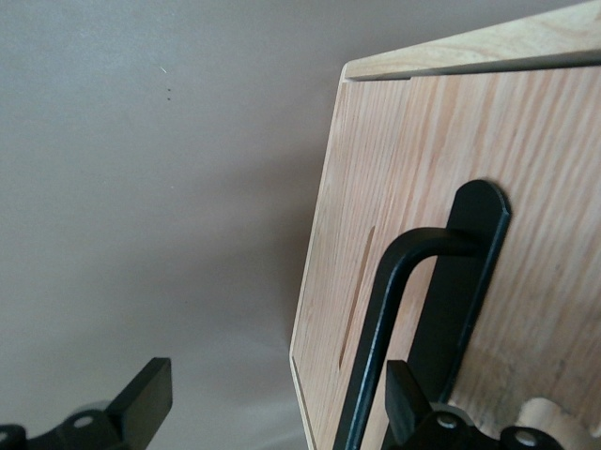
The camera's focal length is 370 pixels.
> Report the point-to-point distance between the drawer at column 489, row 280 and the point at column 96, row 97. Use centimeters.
33.1 centimetres.
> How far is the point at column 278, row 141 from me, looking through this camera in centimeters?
35.5 centimetres.
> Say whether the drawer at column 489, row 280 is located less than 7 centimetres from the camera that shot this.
No.
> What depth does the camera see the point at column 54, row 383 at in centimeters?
39.8 centimetres.
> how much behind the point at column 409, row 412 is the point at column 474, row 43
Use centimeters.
4.3 centimetres.
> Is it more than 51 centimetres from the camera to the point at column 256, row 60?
No.
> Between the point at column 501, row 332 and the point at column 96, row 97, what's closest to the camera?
The point at column 501, row 332.
